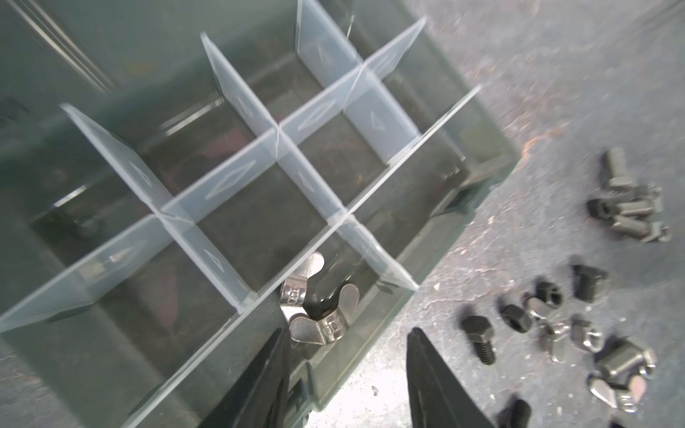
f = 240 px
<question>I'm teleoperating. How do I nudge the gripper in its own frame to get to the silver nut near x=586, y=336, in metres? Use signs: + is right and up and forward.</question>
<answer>(0.236, -0.123, 0.091)</answer>
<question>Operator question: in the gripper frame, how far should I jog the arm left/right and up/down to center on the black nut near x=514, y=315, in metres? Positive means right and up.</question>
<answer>(0.150, -0.087)</answer>
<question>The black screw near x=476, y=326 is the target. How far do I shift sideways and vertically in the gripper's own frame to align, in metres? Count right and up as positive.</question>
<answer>(0.111, -0.086)</answer>
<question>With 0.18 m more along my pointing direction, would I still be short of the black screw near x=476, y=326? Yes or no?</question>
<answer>no</answer>
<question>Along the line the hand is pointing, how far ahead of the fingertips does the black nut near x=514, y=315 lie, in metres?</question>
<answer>0.085</answer>
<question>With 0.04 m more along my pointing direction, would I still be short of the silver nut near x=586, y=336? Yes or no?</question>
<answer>yes</answer>
